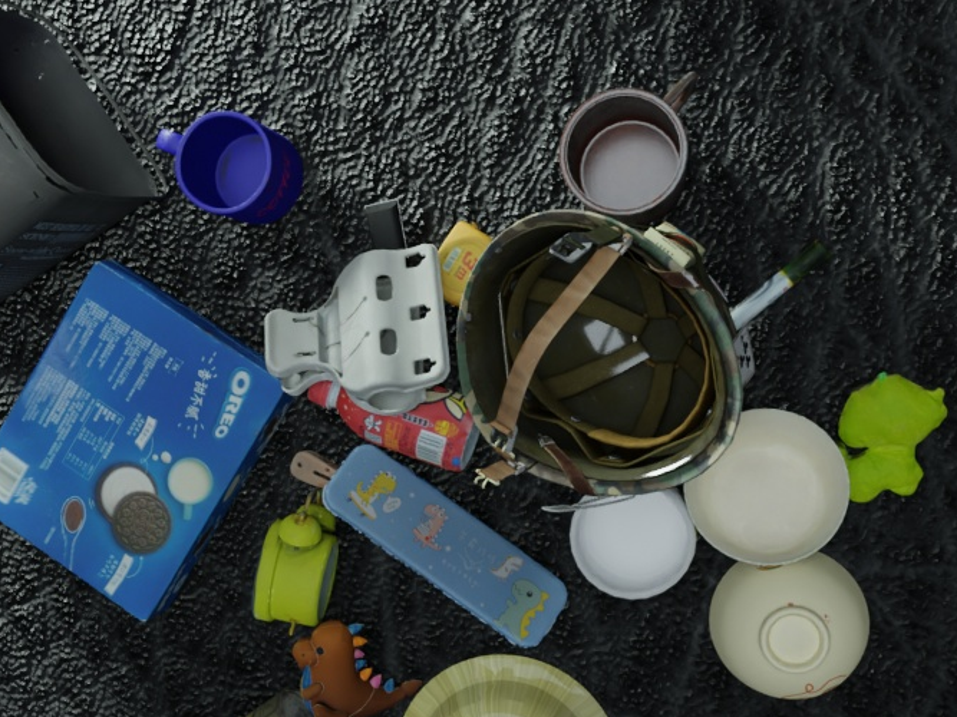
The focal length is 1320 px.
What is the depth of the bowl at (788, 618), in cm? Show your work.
Edge pixels: (708, 626), (869, 626)
Real size ≈ 11.9 cm
Apparent size = 869 - 708 = 161 px
Depth = focal length × real size / apparent size = 1320 × 11.9 / 161 = 97.6 cm
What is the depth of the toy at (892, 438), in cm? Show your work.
Edge pixels: (892, 373), (892, 493)
Real size ≈ 8.9 cm
Apparent size = 493 - 373 = 120 px
Depth = focal length × real size / apparent size = 1320 × 8.9 / 120 = 97.9 cm
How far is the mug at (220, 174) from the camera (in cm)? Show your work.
Edge pixels: (158, 148), (296, 149)
Real size ≈ 11.1 cm
Apparent size = √((296 - 158)² + (149 - 148)²) = 138 px
Depth = focal length × real size / apparent size = 1320 × 11.1 / 138 = 106.2 cm
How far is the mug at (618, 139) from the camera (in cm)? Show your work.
Edge pixels: (632, 88), (632, 225)
Real size ≈ 10.1 cm
Apparent size = 225 - 88 = 137 px
Depth = focal length × real size / apparent size = 1320 × 10.1 / 137 = 97.3 cm
